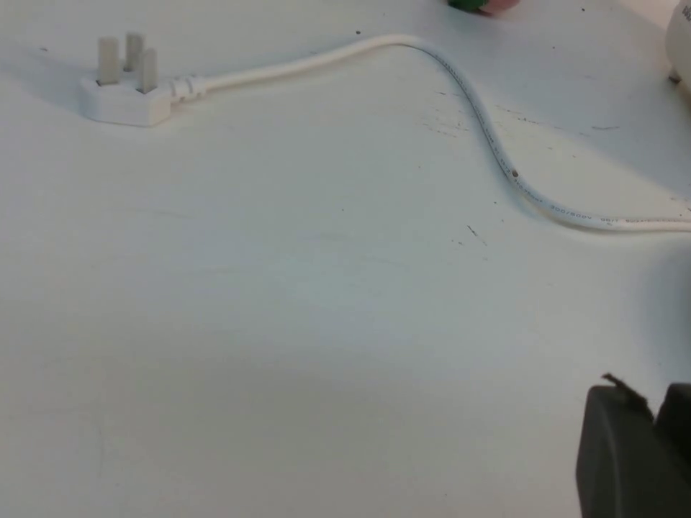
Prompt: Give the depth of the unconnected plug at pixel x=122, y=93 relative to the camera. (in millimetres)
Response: Approximately 299 mm.

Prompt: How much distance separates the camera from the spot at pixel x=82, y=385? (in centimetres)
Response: Approximately 21.3 cm.

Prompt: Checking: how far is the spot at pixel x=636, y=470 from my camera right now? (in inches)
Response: Approximately 3.4 in.

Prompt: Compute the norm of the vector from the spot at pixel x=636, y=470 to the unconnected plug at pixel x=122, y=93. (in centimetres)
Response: Approximately 27.4 cm.

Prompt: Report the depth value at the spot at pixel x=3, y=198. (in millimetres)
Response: Approximately 257 mm.

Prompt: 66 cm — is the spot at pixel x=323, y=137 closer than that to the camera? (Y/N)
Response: Y.

